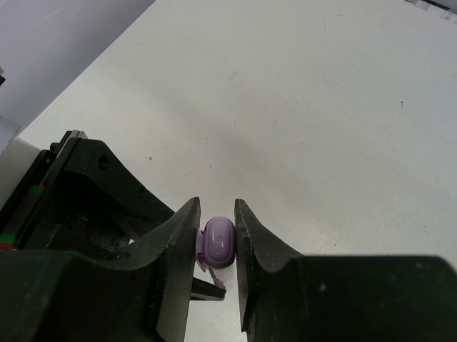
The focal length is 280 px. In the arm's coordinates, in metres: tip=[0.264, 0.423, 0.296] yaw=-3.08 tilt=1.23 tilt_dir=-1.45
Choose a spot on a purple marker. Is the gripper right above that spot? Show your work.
Purple marker: pixel (215, 242)
Going straight down, the gripper lands at: (259, 248)
Error right in the picture ≈ 0.005 m (measured parallel to the ground, though from here the point appears left of the landing spot)
Error up in the picture ≈ -0.021 m (measured parallel to the ground, though from here the point appears above the landing spot)
Picture right, in the arm's axes = (cos(yaw), sin(yaw)) = (cos(-3.08), sin(-3.08)) = (-0.998, -0.062)
Picture up, in the arm's axes = (-sin(yaw), cos(yaw)) = (0.062, -0.998)
Move = error right × picture right + error up × picture up = 0.005 × (-0.998, -0.062) + (-0.021) × (0.062, -0.998) = (-0.006, 0.021) m
Goal = tip + move = (0.264, 0.423) + (-0.006, 0.021) = (0.258, 0.444) m
Distance to move = √((-0.006)² + 0.021²) = 0.022 m
Lined up (within 0.02 m)? 0.022 ≥ 0.02, so no
